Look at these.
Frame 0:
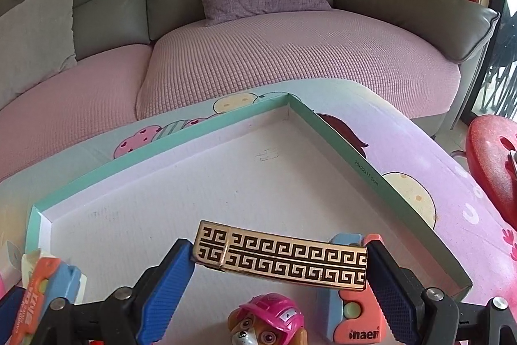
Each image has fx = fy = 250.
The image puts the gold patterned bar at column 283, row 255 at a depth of 4.2 inches.
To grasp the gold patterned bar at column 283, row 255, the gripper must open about 0.8 inches.
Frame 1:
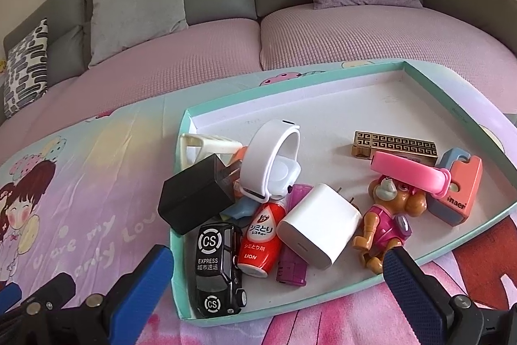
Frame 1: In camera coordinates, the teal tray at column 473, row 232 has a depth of 5.4 inches.
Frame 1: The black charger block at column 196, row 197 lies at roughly 6.5 inches from the camera.
